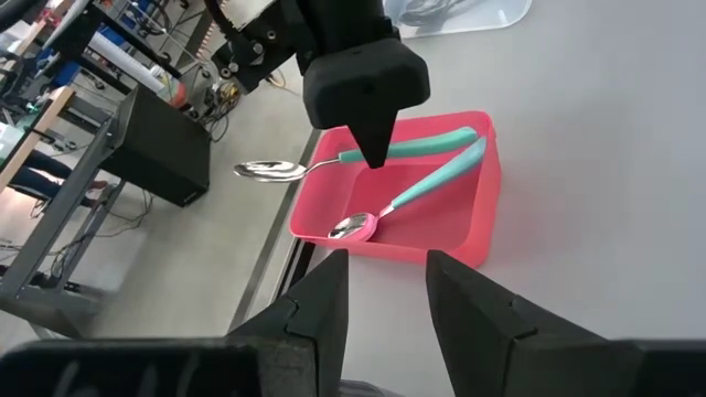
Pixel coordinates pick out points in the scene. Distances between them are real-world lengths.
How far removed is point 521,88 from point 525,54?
1.83 inches

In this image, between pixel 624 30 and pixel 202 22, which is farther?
pixel 202 22

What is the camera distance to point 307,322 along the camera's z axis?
0.205ft

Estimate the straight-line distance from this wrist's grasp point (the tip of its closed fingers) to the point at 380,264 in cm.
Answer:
25.6

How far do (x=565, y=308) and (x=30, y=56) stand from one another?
366.6 cm

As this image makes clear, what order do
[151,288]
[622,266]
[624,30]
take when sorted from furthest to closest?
1. [151,288]
2. [624,30]
3. [622,266]

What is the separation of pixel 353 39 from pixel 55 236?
289.8 cm

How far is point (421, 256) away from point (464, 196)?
85mm

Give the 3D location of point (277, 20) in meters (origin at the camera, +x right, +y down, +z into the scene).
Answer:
(-0.046, -0.105, 0.206)

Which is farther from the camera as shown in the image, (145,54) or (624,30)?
(145,54)

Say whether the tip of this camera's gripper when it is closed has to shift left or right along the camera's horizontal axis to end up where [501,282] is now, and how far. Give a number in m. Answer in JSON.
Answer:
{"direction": "right", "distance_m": 0.108}

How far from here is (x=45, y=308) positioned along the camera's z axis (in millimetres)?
2407

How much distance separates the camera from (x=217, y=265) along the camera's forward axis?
2.018m

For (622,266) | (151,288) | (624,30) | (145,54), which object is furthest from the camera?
(145,54)

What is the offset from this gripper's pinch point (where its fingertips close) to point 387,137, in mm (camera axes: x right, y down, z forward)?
(13, -65, 147)

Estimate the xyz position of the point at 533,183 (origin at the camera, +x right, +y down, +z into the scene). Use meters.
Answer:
(0.156, -0.016, 0.313)

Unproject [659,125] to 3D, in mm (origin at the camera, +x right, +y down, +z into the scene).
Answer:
(239, -60, 278)

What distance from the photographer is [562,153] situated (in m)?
0.310

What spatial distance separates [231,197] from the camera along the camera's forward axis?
7.340ft

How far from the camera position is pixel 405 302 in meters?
0.328

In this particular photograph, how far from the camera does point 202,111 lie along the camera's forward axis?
9.838 ft

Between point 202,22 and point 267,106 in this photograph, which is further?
point 202,22

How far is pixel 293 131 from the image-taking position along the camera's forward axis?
220.0cm

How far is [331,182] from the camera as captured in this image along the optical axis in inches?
15.95

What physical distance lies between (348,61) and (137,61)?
3.758 m

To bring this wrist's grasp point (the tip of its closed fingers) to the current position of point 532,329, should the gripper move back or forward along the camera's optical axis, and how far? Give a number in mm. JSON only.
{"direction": "back", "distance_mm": 49}

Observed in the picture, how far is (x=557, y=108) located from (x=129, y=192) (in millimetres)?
3322
